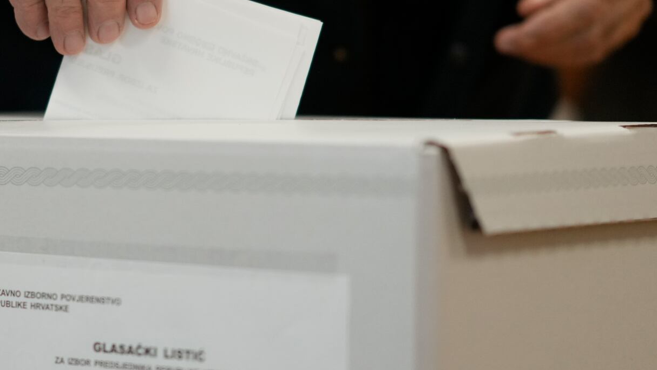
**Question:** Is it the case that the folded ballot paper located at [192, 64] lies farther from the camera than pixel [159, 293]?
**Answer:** yes

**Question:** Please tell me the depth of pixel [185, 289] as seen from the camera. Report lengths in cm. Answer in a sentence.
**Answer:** Along the camera's viewing axis, pixel [185, 289] is 52.6 cm out.

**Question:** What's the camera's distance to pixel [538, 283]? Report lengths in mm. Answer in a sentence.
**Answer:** From where the picture was taken, pixel [538, 283] is about 537 mm away.

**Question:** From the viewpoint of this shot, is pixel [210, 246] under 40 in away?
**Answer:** yes

